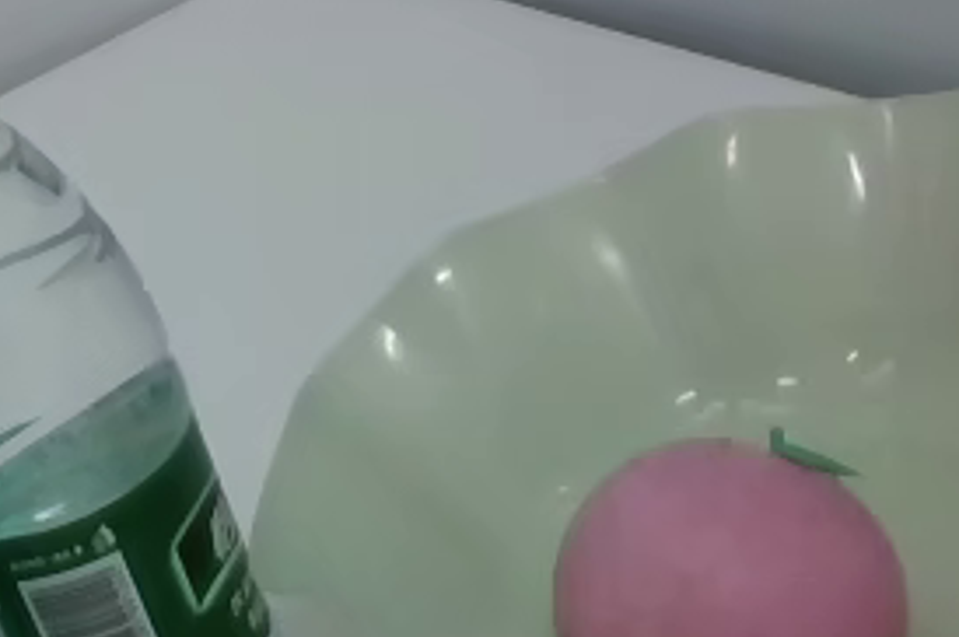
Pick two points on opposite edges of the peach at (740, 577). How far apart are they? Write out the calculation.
True size ≈ 6.2 cm
Edge pixels: (557, 554), (907, 599)
Size in pixels = √((907 − 557)² + (599 − 554)²) = 353 px
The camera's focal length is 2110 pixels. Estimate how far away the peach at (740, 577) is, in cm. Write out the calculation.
Distance from the camera = focal length × true size / size in pixels = 2110 × 6.2 / 353 = 37.1 cm
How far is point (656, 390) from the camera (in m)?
0.490
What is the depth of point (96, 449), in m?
0.395
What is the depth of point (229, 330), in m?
0.622
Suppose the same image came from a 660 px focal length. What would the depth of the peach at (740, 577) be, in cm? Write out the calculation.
Distance from the camera = focal length × true size / size in pixels = 660 × 6.2 / 353 = 11.6 cm
